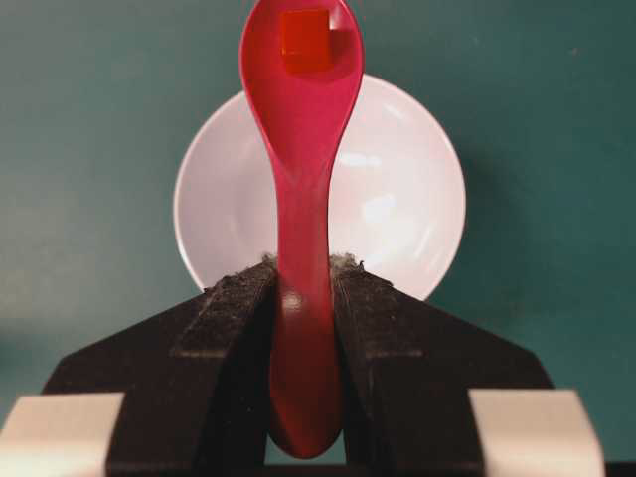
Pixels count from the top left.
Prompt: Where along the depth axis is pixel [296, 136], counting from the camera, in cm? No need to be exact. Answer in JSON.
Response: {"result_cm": 16}

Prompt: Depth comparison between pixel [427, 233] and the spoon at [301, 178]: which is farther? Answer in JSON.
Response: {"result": "pixel [427, 233]"}

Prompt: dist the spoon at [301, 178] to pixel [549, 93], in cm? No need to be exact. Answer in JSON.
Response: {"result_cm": 30}

